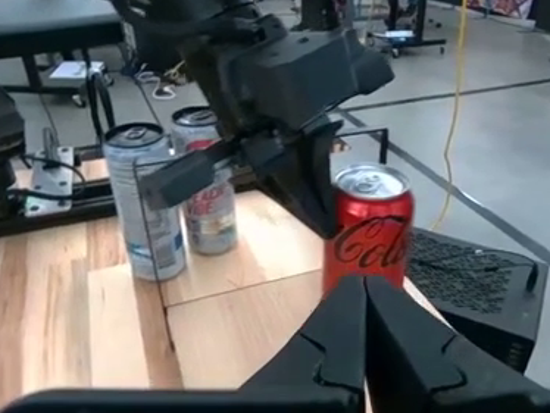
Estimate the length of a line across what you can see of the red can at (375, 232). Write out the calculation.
Real size: about 5.0 cm
Endpoints: (339, 228), (409, 236)
Size in pixels = sqrt((409 - 339)^2 + (236 - 228)^2) = 70 px
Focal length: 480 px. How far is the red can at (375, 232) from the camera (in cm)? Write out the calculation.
Depth = focal length * real size / size in pixels = 480 * 5.0 / 70 = 34.3 cm
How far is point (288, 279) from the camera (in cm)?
43.5
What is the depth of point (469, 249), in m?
1.012
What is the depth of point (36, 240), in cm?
54.9
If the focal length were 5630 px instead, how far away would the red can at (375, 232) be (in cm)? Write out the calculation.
Depth = focal length * real size / size in pixels = 5630 * 5.0 / 70 = 402.1 cm
